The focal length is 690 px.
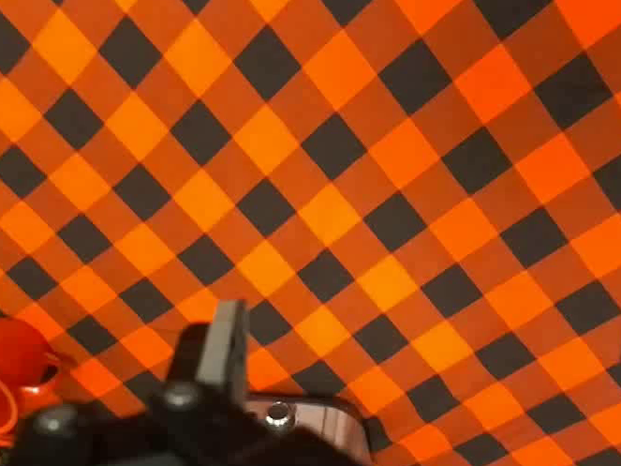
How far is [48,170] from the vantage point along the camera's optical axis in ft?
1.950

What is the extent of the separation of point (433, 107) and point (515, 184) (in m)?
0.088

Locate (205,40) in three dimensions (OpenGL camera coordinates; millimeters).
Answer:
(-78, 142, -512)

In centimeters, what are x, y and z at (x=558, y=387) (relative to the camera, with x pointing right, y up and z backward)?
(22.1, -13.8, -61.1)

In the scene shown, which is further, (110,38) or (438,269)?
(438,269)

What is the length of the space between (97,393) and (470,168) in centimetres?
45.5

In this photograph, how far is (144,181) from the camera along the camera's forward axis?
22.90 inches

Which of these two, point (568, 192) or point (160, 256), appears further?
point (160, 256)

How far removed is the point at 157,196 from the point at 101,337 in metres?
0.181

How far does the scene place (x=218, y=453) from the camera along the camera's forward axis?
100mm

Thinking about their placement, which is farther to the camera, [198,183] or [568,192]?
[198,183]

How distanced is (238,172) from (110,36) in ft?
0.462

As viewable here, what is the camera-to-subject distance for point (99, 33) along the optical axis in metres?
0.524

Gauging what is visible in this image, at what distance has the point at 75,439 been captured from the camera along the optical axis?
0.335 ft

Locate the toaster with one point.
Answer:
[334,423]

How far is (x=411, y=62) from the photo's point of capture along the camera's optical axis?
1.617 ft

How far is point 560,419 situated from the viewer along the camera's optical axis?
0.627 metres

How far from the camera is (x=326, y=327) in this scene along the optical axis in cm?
62.3
